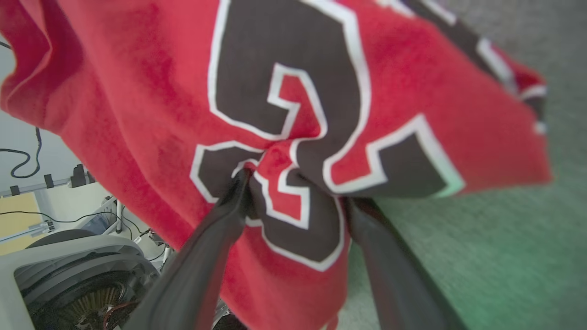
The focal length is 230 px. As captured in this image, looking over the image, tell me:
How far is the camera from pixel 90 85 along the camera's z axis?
11.9 cm

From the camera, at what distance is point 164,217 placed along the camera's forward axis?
4.97 inches

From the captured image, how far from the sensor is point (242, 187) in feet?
0.303

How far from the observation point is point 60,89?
0.398ft

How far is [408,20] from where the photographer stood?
0.167 feet

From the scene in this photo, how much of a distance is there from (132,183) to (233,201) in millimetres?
77

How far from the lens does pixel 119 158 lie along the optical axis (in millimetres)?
124

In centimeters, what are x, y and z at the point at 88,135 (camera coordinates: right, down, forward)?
(-11.5, -1.5, 12.3)

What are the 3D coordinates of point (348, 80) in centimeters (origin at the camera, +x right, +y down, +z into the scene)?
(1.5, -2.2, 6.0)

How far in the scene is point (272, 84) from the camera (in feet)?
0.234

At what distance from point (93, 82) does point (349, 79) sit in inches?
5.46

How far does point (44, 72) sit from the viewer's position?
116mm
